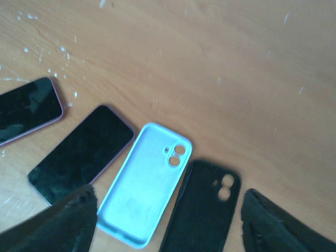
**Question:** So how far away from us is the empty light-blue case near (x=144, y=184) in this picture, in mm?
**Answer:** That's 278 millimetres.

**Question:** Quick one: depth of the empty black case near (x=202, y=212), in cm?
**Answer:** 27.2 centimetres from the camera.

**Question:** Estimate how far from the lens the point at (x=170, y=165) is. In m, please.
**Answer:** About 0.286 metres from the camera.

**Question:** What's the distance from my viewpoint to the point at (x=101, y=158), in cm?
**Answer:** It's roughly 27.9 centimetres from the lens.

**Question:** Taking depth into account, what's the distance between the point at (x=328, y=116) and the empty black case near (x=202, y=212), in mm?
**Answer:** approx 245 millimetres

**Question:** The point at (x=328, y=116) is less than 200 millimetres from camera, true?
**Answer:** No

